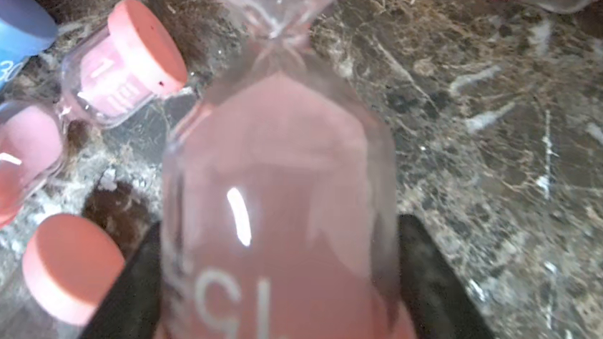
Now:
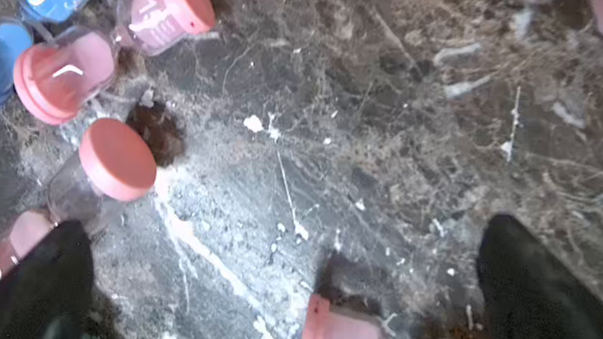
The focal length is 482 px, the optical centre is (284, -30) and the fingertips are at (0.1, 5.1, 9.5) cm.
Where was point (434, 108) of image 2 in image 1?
[456, 147]
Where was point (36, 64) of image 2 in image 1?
out of view
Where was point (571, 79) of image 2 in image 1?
[602, 94]
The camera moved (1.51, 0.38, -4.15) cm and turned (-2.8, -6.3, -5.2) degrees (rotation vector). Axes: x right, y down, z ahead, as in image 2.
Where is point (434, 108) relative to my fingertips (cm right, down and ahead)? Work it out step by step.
Match in image 1: (456, 147)
Lens distortion: small
Corrected for the turn = (456, 147) rotated by (2.8, 6.3, 5.2) degrees = (498, 146)
Shift in x = 498 - 434 = 64 px
Pixels from centre = 498 - 284 = 214 px
Depth = (focal length × move right - pixels from centre × move ahead) / shift = (482 × 1.51 - 214 × (-4.15)) / 64 = (727.82 - (-888.1)) / 64 = 1615.92 / 64 = 25.2 cm
Right of the camera ≈ 7.9 cm
Down from the camera ≈ 6.7 cm
Offset = (right, down, depth) - fingertips = (7.9, 6.7, 25.2) - (0.1, 5.1, 9.5) = (7.8, 1.6, 15.7) cm
Between the fingers? no
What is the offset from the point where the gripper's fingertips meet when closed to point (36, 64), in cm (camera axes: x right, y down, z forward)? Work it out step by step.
Match in image 1: out of view, so can't triangulate
Estimated depth ≈ 24.7 cm
Right of the camera ≈ -12.7 cm
Down from the camera ≈ 4.5 cm
Offset = (right, down, depth) - fingertips = (-12.7, 4.5, 24.7) - (0.1, 5.1, 9.5) = (-12.8, -0.6, 15.2) cm
Between the fingers? no
